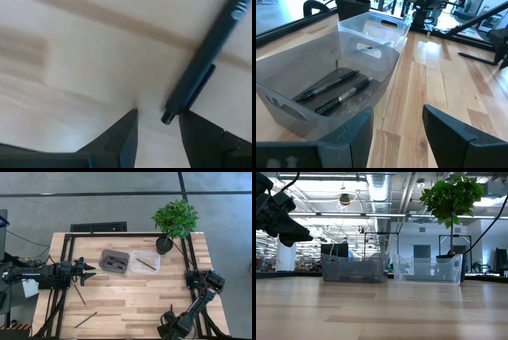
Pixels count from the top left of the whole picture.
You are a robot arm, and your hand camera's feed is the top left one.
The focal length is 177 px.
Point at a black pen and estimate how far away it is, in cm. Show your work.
Location: (206, 56)
Endpoints: (198, 46), (216, 56)
Size in the image = √((216 - 198)² + (56 - 46)²) = 21 px
True size ≈ 1.0 cm
Distance from the camera = focal length × true size / size in the image = 177 × 1.0 / 21 = 8.4 cm
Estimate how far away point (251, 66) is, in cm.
10.0
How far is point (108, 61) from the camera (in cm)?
9.7
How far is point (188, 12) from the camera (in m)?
0.087
